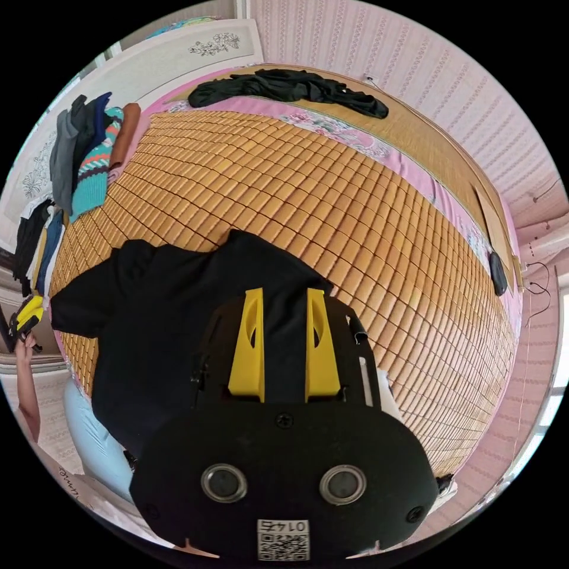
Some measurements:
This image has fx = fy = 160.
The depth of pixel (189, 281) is 21 centimeters.
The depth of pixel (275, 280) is 21 centimeters.
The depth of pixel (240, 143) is 26 centimeters.
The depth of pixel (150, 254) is 20 centimeters.
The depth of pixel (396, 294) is 23 centimeters.
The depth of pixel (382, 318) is 22 centimeters.
